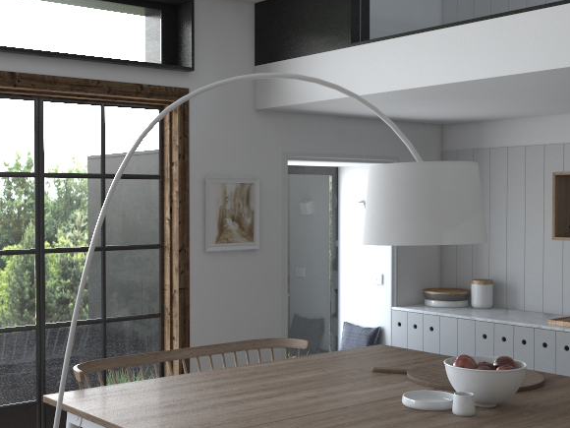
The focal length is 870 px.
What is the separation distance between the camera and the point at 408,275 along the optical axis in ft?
22.1

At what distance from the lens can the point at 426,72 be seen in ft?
15.2

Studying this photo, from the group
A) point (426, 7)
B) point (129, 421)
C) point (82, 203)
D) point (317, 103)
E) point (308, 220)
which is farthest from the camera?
point (308, 220)

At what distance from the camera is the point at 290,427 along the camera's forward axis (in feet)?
10.1

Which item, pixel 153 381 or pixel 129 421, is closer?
pixel 129 421

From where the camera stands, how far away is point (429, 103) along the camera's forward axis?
546cm

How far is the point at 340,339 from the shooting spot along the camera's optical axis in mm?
7034

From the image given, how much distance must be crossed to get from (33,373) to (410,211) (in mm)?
2772

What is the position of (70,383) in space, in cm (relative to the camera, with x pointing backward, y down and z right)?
(-502, 99, -126)

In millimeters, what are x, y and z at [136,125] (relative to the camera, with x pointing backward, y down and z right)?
(-5292, -542, -916)

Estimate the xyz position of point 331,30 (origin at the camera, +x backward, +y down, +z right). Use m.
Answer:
(-5.16, -1.08, 0.27)

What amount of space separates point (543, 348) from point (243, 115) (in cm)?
244

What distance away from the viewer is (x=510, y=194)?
6.48 meters

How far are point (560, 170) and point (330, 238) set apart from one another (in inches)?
72.2

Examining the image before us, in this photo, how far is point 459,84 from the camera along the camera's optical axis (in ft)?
14.9

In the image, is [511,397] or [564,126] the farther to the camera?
[564,126]

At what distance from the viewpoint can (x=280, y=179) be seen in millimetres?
5870

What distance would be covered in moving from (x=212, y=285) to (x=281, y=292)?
0.58 m

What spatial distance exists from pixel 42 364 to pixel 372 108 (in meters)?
2.70

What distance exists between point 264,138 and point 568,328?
89.7 inches

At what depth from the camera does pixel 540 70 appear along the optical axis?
13.5ft

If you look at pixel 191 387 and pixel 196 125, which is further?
pixel 196 125

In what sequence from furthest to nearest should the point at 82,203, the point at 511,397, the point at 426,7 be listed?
the point at 82,203
the point at 426,7
the point at 511,397
